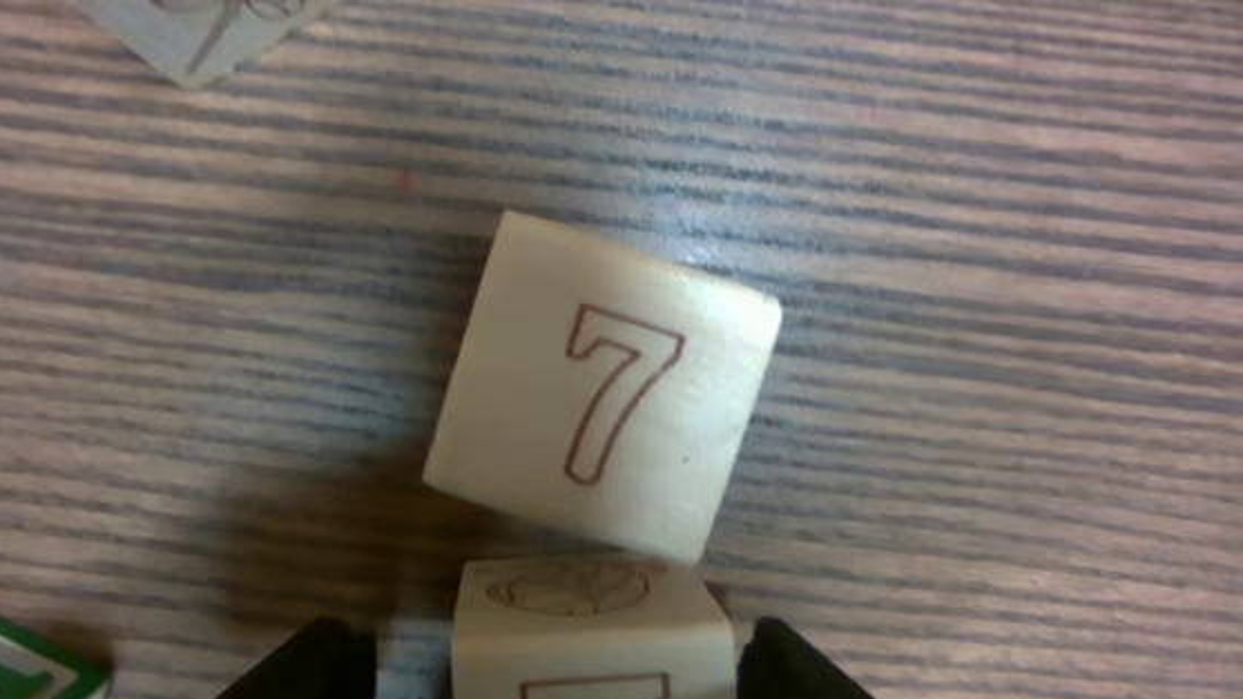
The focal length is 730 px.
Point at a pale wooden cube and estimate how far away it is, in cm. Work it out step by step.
Position in the image: (596, 655)
Opposite edges: (454, 678), (735, 678)
Size in pixels = 735 - 454 = 281 px
Physical size ~ 3.1 cm
Distance from the camera = focal length * physical size / size in pixels = 730 * 3.1 / 281 = 8.1 cm
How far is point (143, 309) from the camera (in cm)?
10.2
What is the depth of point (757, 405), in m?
0.106
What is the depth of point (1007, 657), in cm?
11.0
